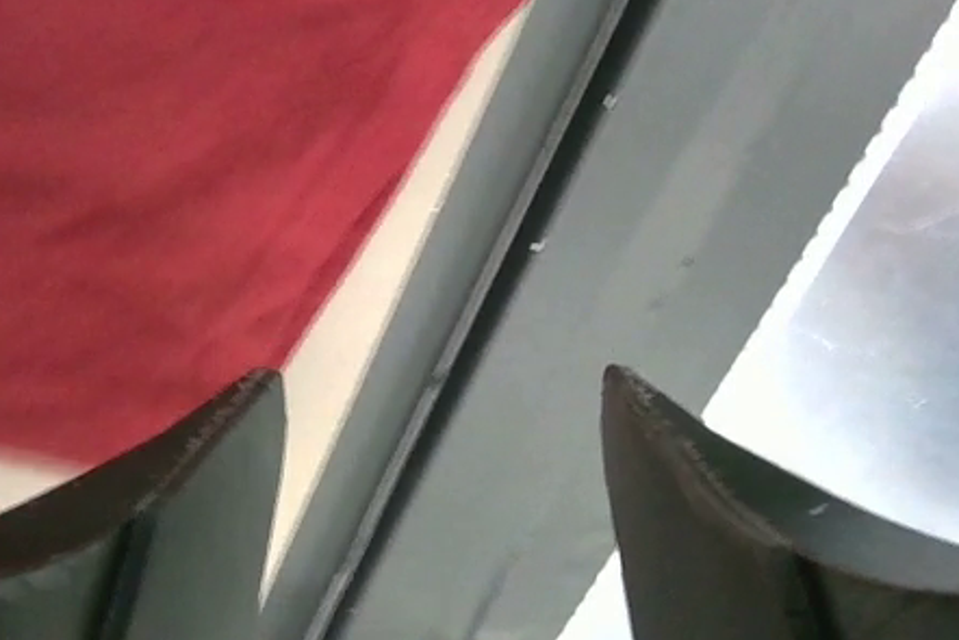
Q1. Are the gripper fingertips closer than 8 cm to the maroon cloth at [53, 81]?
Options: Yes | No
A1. No

